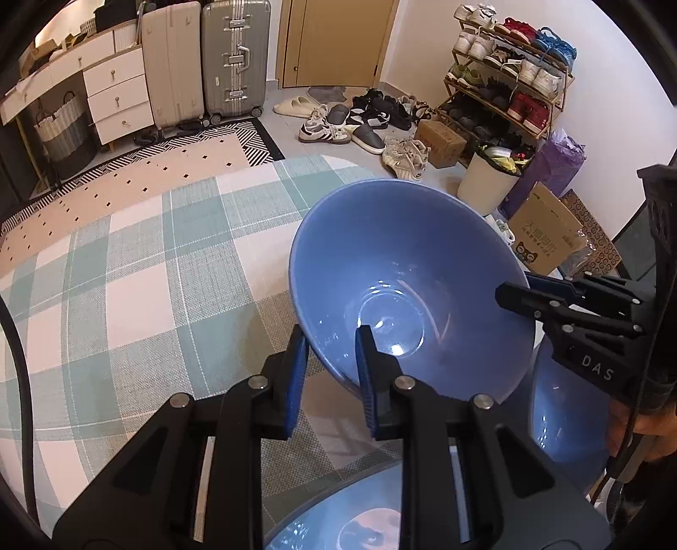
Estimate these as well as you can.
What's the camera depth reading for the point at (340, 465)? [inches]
6.8 inches
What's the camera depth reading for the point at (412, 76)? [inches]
81.0 inches
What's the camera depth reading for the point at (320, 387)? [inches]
8.3 inches
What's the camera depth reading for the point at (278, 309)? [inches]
9.8 inches
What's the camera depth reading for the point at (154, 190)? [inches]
43.0 inches
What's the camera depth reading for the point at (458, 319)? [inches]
8.5 inches
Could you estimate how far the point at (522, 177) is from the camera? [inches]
46.1 inches
